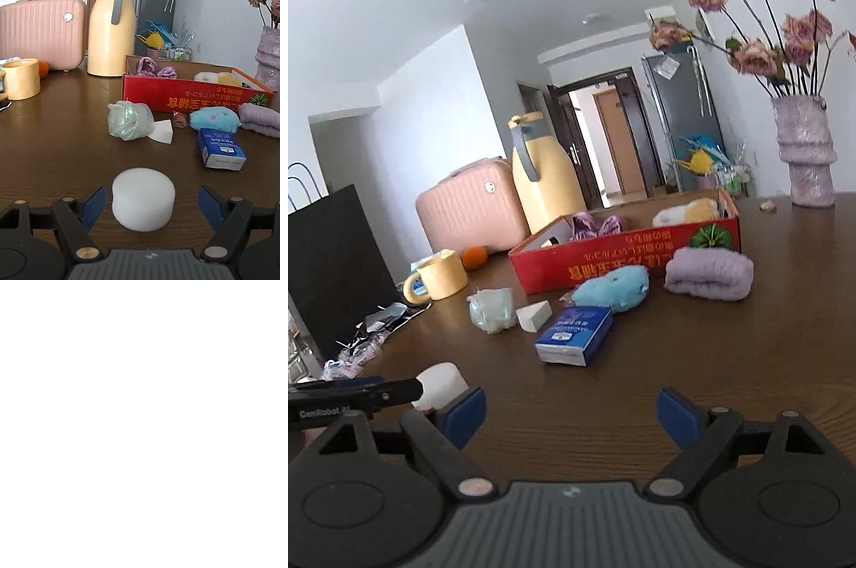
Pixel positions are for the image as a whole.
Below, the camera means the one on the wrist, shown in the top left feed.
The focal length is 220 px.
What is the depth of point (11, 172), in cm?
22.4
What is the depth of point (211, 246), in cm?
6.3
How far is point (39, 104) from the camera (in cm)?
40.0
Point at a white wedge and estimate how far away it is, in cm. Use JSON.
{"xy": [163, 132], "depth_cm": 32.1}
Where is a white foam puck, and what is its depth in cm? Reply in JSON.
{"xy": [143, 207], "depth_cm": 17.4}
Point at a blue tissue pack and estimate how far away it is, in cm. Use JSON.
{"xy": [222, 151], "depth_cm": 26.9}
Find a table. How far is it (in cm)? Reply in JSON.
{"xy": [37, 150], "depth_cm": 27.1}
